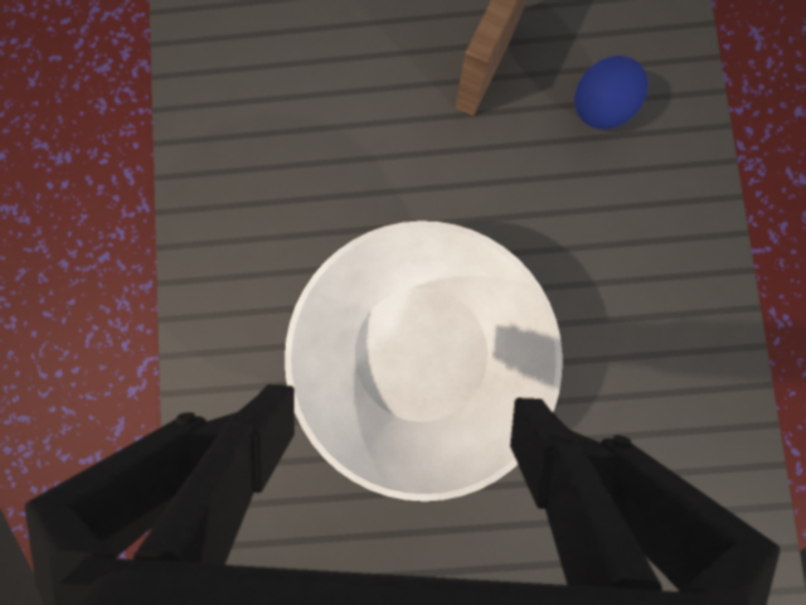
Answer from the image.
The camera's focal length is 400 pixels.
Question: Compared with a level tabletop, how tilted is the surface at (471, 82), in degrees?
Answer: 90°.

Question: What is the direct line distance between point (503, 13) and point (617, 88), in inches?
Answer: 3.0 in.

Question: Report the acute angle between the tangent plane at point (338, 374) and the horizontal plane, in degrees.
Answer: 55°.

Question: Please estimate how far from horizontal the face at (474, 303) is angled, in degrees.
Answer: 53°.

